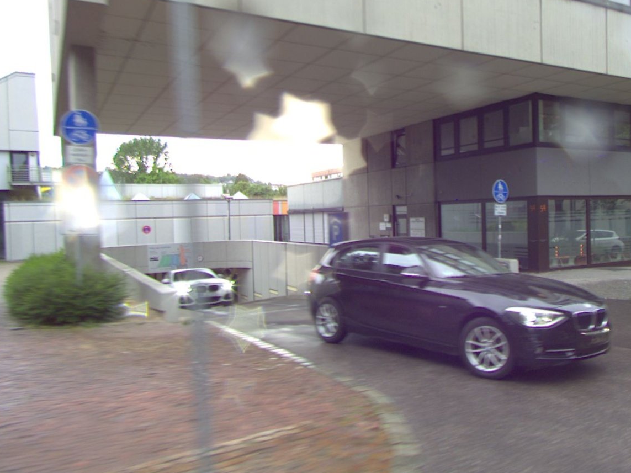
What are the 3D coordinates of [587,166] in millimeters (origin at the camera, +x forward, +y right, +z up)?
(17037, 8824, 2171)

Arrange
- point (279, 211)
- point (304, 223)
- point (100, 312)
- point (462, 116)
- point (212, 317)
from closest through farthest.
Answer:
point (100, 312), point (212, 317), point (462, 116), point (304, 223), point (279, 211)

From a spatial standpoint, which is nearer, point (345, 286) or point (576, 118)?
point (345, 286)

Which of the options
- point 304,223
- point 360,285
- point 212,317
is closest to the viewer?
point 360,285

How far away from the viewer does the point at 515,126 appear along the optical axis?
20.6 meters

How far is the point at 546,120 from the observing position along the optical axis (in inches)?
718

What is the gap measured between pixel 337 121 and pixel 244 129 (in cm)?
407

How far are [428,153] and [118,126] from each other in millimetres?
11862

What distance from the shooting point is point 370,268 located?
7793 millimetres

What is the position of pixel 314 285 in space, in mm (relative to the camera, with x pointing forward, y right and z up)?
(7946, 9, -675)

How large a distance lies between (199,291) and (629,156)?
14.9m

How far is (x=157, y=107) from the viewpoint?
17.9m

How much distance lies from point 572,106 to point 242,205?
29.3 metres

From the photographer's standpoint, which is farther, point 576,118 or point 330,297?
point 576,118

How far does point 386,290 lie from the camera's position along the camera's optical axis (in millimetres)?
6673

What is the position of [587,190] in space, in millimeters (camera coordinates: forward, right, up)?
(17038, 8813, 1441)

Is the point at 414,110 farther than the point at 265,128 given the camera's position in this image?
No

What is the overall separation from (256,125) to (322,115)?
3.11 meters

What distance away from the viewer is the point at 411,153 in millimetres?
22033

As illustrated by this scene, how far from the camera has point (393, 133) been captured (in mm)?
23302

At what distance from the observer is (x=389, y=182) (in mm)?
23566

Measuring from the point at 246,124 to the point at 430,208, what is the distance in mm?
7765

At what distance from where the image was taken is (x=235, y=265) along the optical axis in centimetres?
3319
